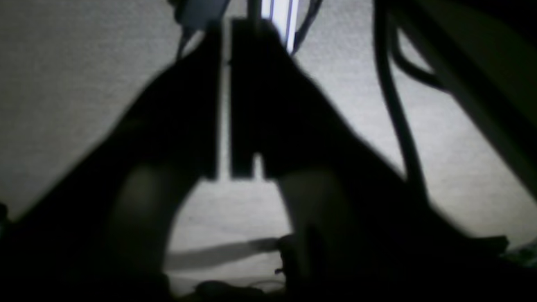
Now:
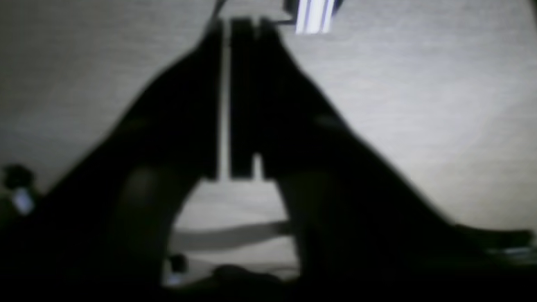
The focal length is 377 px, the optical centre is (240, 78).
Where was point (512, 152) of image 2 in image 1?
[480, 168]
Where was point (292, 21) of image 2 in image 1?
hidden
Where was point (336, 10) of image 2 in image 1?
[298, 45]
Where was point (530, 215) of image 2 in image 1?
[503, 223]
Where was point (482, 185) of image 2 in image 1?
[454, 199]
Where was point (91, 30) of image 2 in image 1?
[55, 72]
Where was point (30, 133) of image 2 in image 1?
[2, 170]
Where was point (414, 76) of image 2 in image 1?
[380, 103]
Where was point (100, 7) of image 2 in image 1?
[62, 51]
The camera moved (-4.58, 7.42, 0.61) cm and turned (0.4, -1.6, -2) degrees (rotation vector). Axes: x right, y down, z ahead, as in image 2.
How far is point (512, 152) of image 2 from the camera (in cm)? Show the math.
In image 1: (480, 168)
Lens distortion: small
Corrected for the turn = (480, 168) rotated by (-0.4, 1.6, 2) degrees = (492, 181)
Parallax in y = 181 - 152 = 29 px
Pixels from centre = 181 - 78 = 103 px
Depth = (focal length * move down - pixels from centre * move ahead) / parallax = (377 * 7.42 - 103 * 0.61) / 29 = (2797.34 - 62.83) / 29 = 2734.51 / 29 = 94.3 cm
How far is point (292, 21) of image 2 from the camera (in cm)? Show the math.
In image 1: hidden, so can't triangulate
Depth by eye ~ 69.8 cm
